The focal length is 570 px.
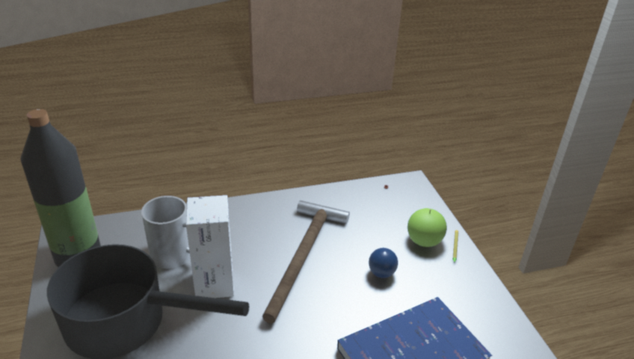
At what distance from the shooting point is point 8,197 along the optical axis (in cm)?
253.2

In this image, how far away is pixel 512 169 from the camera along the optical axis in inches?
111.73

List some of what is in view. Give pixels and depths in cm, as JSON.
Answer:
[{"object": "pot", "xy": [112, 293], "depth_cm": 102.5}, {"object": "box", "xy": [210, 246], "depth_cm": 95.5}, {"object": "ball", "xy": [383, 262], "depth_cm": 104.9}, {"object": "hammer", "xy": [302, 253], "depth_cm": 109.6}]

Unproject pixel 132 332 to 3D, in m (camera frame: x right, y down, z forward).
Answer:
(-0.293, 0.243, 0.910)

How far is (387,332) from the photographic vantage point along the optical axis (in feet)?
3.124

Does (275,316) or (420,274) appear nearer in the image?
(275,316)

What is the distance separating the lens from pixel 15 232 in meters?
2.347

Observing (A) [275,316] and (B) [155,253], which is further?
(B) [155,253]

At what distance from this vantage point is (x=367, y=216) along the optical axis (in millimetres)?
1229

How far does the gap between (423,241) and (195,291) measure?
0.444 metres

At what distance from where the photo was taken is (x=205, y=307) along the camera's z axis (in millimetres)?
874

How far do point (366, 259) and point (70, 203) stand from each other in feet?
1.810

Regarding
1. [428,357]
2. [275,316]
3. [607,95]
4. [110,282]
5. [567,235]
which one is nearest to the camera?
[428,357]

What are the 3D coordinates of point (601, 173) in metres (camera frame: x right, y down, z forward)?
(1.006, -0.020, 2.027)

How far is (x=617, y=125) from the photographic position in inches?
74.96

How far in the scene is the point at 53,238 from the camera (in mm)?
1027

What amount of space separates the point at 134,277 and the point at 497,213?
74.63 inches

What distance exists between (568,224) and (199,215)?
1.659 meters
